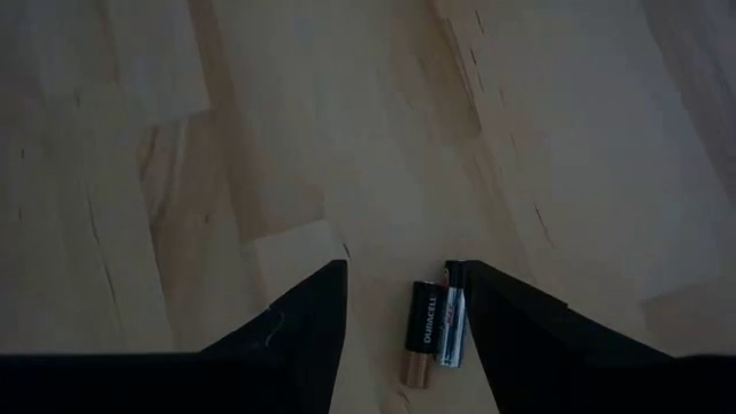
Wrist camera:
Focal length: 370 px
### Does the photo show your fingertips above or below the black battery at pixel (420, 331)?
In the photo, the fingertips are above the black battery at pixel (420, 331).

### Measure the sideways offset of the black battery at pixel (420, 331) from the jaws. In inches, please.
Relative to the jaws, the side-to-side position of the black battery at pixel (420, 331) is 0.5 in to the right.

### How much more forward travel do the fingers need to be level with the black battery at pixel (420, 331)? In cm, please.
In the pointing direction, the distance still to close between the jaws and the black battery at pixel (420, 331) is 4.5 cm.

